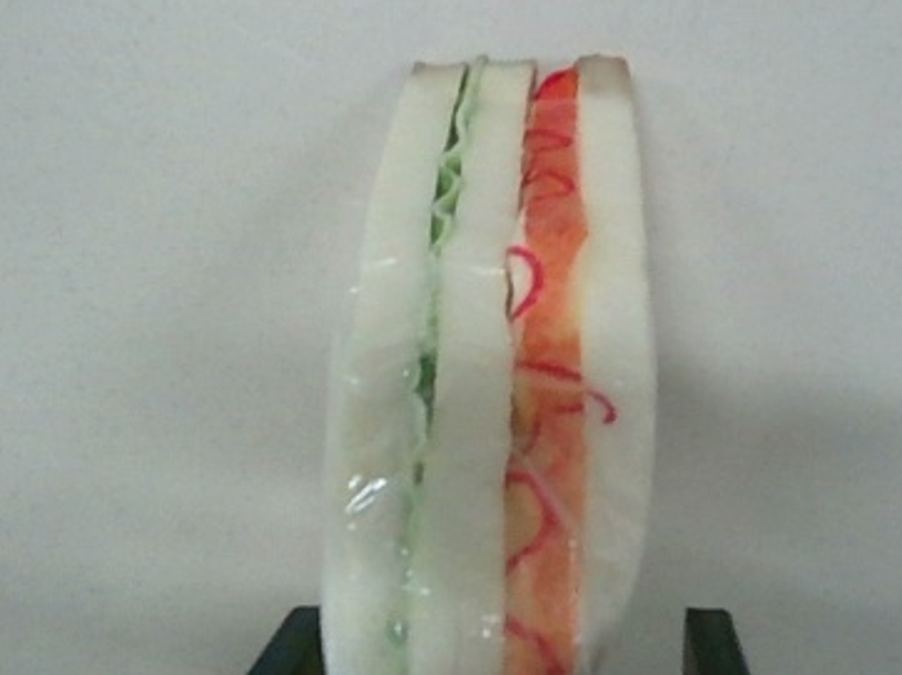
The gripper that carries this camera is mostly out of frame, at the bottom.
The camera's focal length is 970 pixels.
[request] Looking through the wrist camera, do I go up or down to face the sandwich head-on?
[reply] Up
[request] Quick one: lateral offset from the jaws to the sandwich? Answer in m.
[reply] Left: 0.001 metres
